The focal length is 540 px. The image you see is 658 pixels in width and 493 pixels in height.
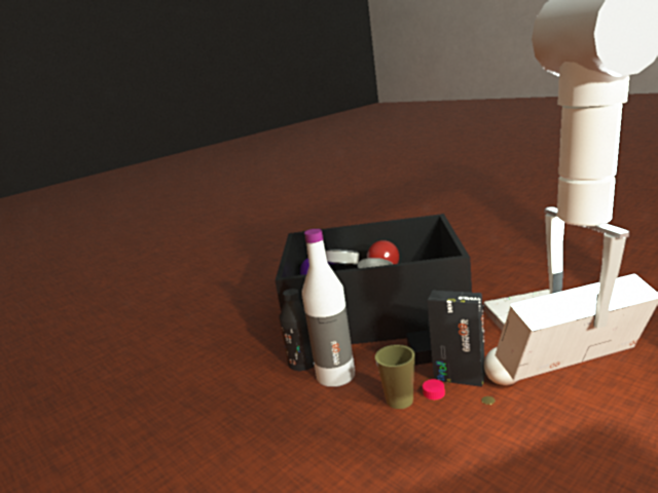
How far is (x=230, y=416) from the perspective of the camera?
38.63 inches

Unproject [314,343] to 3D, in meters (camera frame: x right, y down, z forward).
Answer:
(-0.028, 0.182, 1.006)

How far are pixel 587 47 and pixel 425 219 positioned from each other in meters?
0.86

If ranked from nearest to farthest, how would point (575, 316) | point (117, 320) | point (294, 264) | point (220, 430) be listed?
point (575, 316) < point (220, 430) < point (294, 264) < point (117, 320)

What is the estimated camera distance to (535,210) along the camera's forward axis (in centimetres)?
179.7

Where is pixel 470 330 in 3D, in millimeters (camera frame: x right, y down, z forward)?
(244, 144, 925)

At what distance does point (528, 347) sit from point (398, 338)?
0.56m

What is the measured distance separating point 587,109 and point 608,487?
50.9 cm

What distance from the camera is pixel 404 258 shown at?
54.83 inches

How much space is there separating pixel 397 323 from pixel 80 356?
75.5 cm

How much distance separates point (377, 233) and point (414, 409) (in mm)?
543

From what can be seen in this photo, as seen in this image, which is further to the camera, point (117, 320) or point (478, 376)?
point (117, 320)

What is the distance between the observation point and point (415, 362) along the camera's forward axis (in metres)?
1.05

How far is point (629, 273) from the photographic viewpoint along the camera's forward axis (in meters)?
1.28

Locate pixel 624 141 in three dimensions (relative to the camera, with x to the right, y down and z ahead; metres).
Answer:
(1.387, -0.494, 2.519)

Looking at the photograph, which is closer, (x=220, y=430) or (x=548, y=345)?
(x=548, y=345)

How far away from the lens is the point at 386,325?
113.8 centimetres

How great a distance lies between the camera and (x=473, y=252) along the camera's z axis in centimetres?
153.6

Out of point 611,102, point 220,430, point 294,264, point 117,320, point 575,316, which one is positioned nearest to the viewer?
point 611,102

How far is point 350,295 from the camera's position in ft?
3.66

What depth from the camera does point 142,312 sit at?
4.803ft

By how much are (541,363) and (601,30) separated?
365 millimetres
